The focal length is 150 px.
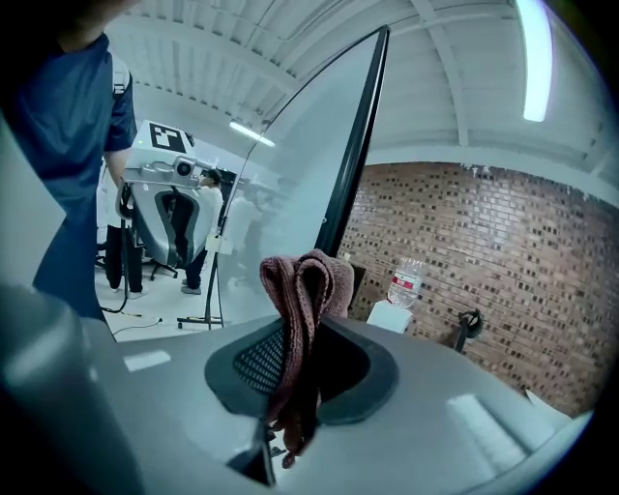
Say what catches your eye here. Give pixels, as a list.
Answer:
- cloth (308,281)

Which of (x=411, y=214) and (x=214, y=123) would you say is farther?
(x=214, y=123)

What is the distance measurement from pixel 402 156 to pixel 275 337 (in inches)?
85.16

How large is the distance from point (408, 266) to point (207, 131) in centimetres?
381.4

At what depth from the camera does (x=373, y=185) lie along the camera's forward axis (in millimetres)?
1687

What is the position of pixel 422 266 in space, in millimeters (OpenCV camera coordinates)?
(932, 167, 956)

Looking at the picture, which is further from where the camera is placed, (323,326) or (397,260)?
(397,260)

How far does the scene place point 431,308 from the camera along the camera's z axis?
991 mm

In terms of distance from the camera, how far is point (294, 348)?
87 mm

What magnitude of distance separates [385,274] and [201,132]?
3.863m

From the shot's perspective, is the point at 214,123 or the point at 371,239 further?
the point at 214,123

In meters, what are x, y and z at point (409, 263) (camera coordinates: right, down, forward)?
(0.860, 0.148, 1.026)

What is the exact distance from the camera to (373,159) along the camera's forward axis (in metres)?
1.723

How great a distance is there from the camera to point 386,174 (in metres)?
1.583

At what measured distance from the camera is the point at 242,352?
6.0 cm

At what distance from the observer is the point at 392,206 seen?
1.477 m

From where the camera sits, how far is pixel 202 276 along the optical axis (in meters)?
1.977

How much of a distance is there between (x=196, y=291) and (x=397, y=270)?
2133mm
